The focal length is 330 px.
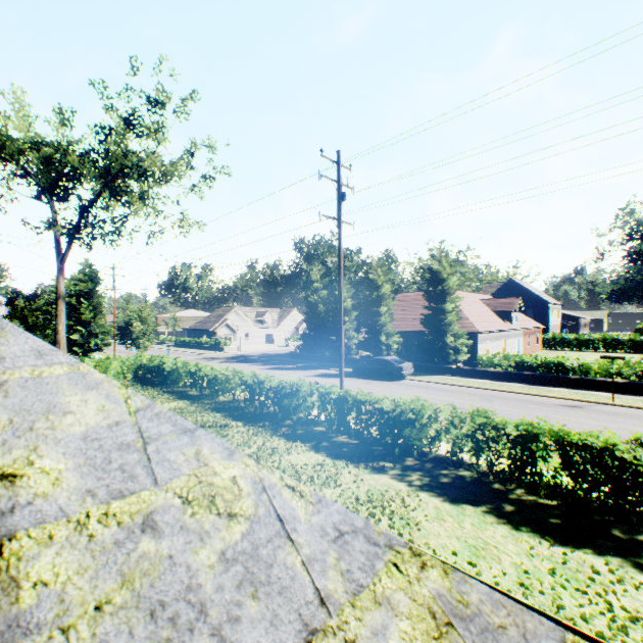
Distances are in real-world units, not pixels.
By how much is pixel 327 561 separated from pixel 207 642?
0.83 feet

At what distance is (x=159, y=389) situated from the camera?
22235 mm

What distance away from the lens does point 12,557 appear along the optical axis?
0.47 metres

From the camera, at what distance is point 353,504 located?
7.92 m

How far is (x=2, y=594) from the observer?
44cm

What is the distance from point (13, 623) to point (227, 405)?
1811 centimetres

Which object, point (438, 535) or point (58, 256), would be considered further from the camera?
point (58, 256)

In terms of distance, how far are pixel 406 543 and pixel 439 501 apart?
8.63m

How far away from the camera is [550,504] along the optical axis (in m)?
7.82

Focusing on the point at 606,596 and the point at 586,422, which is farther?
the point at 586,422

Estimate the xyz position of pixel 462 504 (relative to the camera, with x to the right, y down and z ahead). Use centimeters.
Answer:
(340, 443, 786)

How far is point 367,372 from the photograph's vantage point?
85.5 feet

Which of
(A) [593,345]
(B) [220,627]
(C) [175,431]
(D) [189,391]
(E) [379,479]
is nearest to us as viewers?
(B) [220,627]

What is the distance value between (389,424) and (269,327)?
5975 cm

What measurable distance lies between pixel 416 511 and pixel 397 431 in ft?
10.2

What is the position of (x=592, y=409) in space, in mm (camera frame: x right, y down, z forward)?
(13202, 4329, 15950)

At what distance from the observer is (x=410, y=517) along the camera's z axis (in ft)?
24.1

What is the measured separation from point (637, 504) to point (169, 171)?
24.6 m

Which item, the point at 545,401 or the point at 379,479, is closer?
the point at 379,479

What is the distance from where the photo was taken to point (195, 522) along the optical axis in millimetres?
617

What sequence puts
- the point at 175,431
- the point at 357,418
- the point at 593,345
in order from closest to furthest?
the point at 175,431, the point at 357,418, the point at 593,345

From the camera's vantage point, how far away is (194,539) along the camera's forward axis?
59 cm

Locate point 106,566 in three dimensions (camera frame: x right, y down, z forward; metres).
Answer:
(-0.34, 0.39, 0.51)
